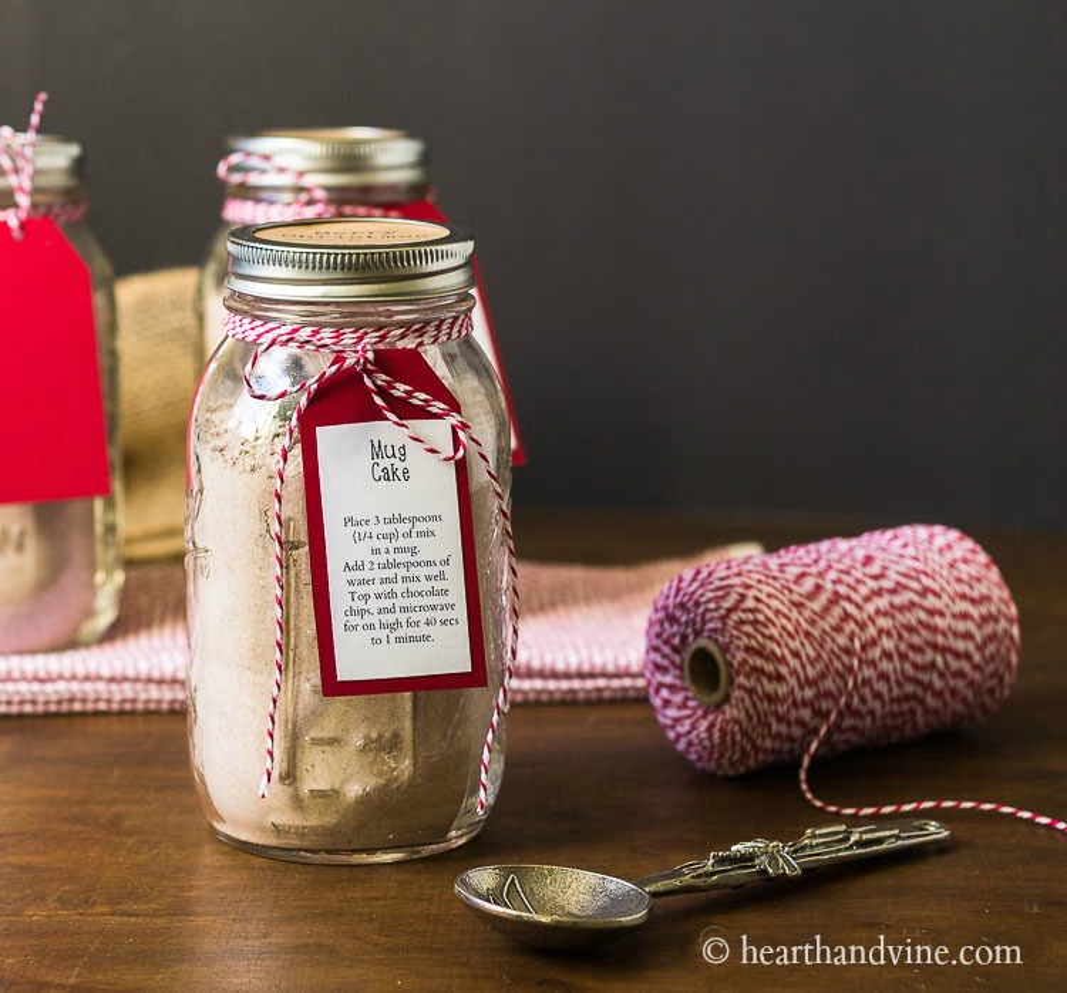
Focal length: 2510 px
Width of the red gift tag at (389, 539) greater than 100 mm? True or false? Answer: false
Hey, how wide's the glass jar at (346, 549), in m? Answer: 0.090 m
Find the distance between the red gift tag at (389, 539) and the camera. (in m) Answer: 0.689 m
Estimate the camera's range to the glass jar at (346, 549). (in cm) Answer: 68.7 cm
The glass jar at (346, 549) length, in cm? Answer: 17.7 cm
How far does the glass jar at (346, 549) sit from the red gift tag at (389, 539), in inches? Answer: 0.5 in
